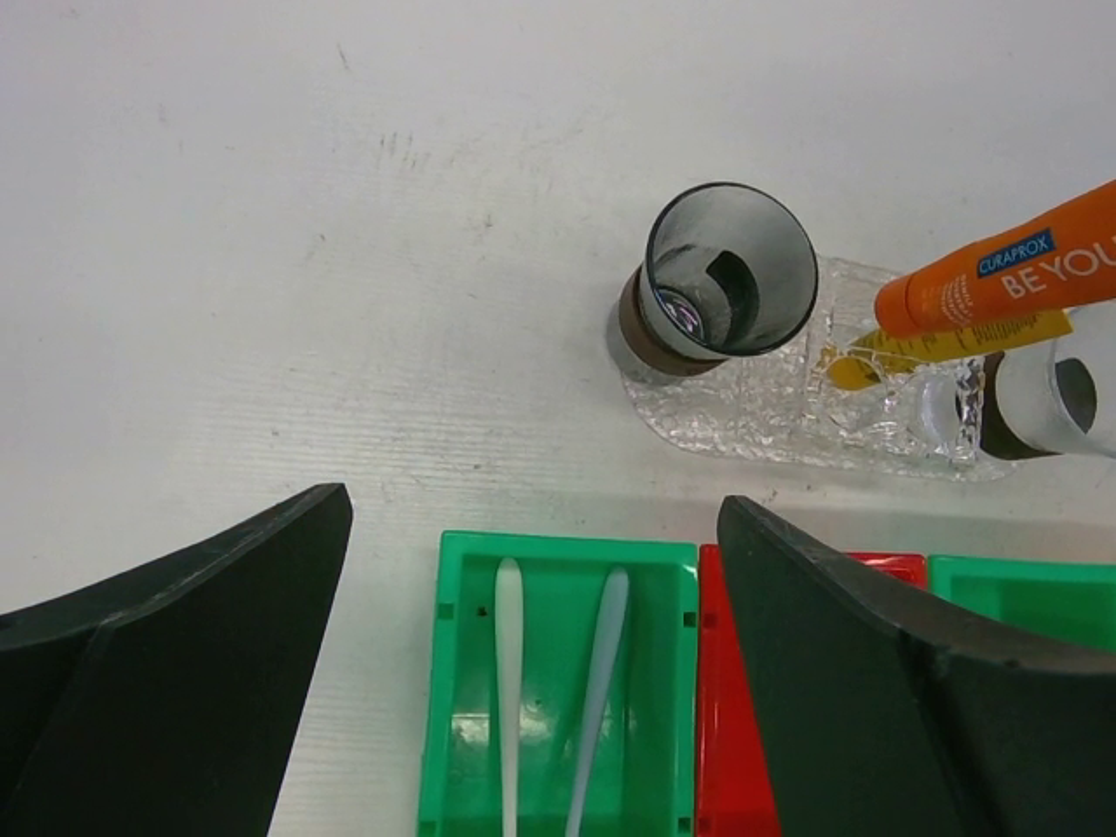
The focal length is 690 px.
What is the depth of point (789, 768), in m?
0.10
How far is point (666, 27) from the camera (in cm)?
45.4
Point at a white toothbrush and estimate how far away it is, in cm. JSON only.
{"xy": [614, 600], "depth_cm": 37.4}
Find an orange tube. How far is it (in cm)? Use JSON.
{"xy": [1052, 262], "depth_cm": 23.7}
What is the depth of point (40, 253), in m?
0.36
